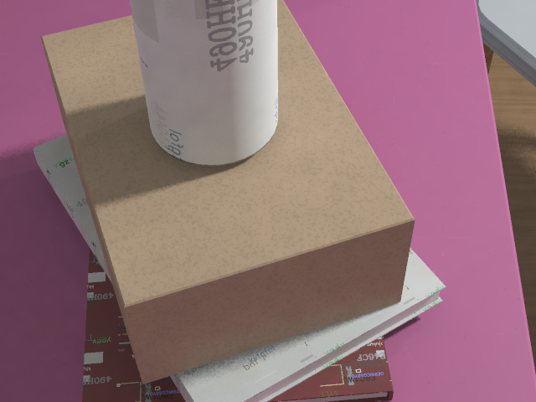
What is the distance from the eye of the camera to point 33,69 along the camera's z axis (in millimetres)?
644

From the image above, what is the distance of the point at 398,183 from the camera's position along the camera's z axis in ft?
1.870

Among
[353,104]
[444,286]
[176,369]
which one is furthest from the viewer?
[353,104]

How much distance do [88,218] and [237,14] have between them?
0.192 meters

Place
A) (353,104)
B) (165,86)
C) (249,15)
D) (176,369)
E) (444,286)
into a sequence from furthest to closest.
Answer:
1. (353,104)
2. (444,286)
3. (176,369)
4. (165,86)
5. (249,15)

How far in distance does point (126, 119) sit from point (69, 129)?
30 millimetres

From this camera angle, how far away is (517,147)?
1.424m

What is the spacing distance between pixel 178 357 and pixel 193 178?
8.8 cm

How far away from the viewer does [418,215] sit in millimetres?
553

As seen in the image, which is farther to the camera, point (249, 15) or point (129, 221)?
point (129, 221)

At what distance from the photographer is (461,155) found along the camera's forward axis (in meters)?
0.585

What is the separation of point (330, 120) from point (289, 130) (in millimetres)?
23

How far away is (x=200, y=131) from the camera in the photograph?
1.404 ft

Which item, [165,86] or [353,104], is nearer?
[165,86]

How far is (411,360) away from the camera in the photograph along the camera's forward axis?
48.9 centimetres

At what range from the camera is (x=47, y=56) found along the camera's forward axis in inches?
19.99

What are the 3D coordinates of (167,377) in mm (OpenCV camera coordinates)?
(-52, 92, 473)

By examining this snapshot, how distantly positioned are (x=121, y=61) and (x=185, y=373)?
176mm

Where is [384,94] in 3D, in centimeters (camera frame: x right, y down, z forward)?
(8.0, -7.4, 62.3)

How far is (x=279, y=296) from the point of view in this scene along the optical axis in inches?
17.19

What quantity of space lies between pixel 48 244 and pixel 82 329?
2.61 inches

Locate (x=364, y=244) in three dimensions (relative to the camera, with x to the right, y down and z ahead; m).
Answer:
(0.046, 0.021, 0.430)

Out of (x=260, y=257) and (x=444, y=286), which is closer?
(x=260, y=257)
